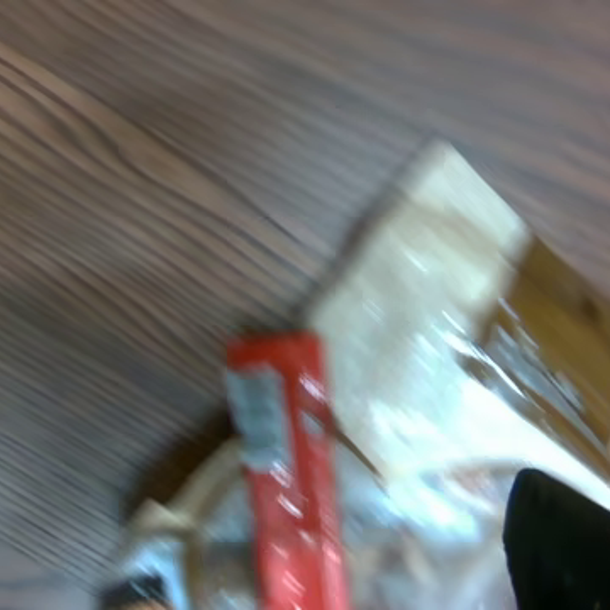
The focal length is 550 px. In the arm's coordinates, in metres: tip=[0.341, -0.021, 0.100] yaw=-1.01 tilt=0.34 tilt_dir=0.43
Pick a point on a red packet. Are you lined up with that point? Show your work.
Red packet: pixel (278, 397)
Spot straight below the gripper: (213, 363)
Gap right in the image ≈ 0.022 m
Gap up in the image ≈ -0.007 m
Image right, in the arm's axes = (cos(yaw), sin(yaw)) = (cos(-1.01), sin(-1.01)) = (0.532, -0.847)
Image up, in the arm's axes = (-sin(yaw), cos(yaw)) = (0.847, 0.532)
Move = gap right * image right + gap up * image up = 0.022 * (0.532, -0.847) + (-0.007) * (0.847, 0.532) = (0.006, -0.022) m
Target = tip + move = (0.341, -0.021) + (0.006, -0.022) = (0.347, -0.043) m
Distance to move = sqrt(0.006^2 + (-0.022)^2) = 0.023 m
Lined up (within 0.02 m)? 0.023 >= 0.02, so no
